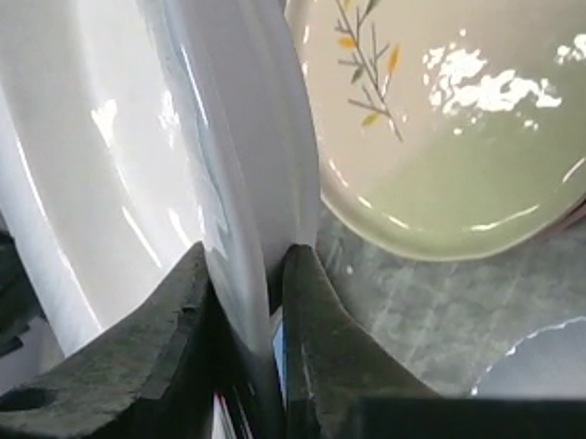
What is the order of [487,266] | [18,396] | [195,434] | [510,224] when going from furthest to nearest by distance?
[487,266] > [510,224] > [195,434] > [18,396]

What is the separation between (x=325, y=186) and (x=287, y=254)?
10.39 inches

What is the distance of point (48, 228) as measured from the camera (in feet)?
0.824

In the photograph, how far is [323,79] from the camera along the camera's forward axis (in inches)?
15.76

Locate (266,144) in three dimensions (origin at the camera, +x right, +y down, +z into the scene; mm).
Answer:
(-5, -14, 133)

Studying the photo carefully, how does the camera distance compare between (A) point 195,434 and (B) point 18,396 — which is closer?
(B) point 18,396

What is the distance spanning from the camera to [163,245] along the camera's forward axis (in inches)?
8.92

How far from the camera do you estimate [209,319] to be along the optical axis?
0.372 feet

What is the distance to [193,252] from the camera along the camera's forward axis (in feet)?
0.441

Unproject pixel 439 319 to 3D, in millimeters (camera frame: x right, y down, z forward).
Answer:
(76, 51, 395)

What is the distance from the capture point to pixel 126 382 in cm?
8.0

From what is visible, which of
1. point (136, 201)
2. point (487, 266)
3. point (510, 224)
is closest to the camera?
point (136, 201)

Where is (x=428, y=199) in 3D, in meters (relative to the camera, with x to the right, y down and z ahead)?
(0.062, -0.010, 0.347)

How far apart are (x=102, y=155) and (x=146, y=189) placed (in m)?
0.024

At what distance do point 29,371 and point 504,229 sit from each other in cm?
73.3

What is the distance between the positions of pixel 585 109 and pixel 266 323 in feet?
0.695

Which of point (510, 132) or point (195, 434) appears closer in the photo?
point (195, 434)

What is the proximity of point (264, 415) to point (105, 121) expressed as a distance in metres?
0.142

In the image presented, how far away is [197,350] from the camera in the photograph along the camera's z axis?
10.1 centimetres

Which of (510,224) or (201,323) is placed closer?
(201,323)

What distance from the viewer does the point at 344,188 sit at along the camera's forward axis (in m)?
0.388

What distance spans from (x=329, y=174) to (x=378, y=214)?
41 mm

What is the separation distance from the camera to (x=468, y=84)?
0.328 meters
